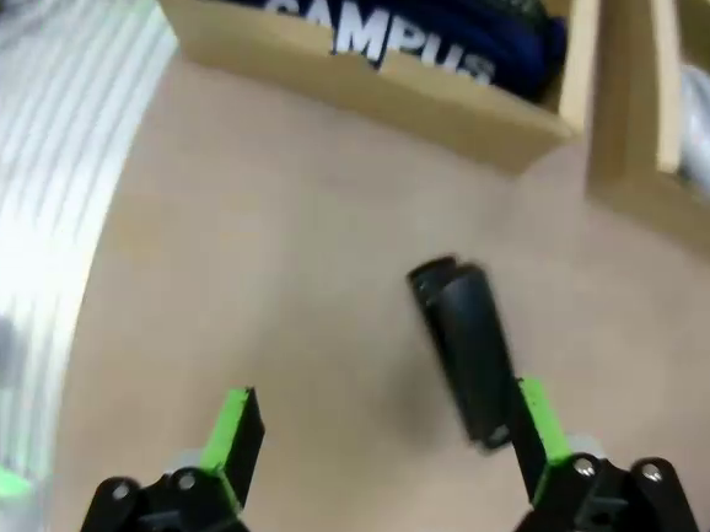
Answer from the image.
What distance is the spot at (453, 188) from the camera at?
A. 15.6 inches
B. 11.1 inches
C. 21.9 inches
B. 11.1 inches
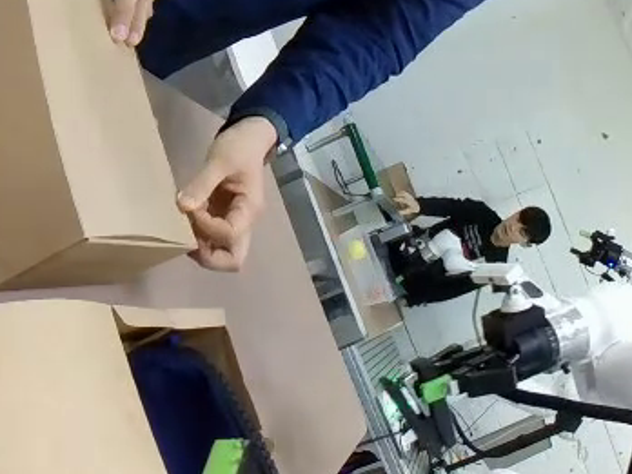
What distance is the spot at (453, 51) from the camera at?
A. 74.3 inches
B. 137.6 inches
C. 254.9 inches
B. 137.6 inches
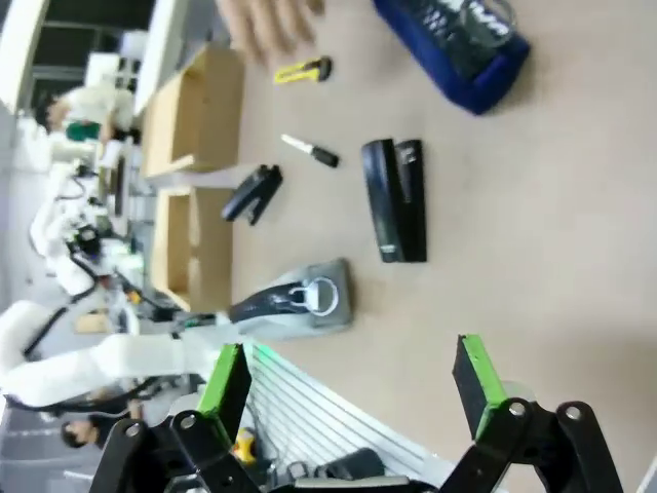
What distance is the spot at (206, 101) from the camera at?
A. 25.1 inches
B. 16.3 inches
A. 25.1 inches
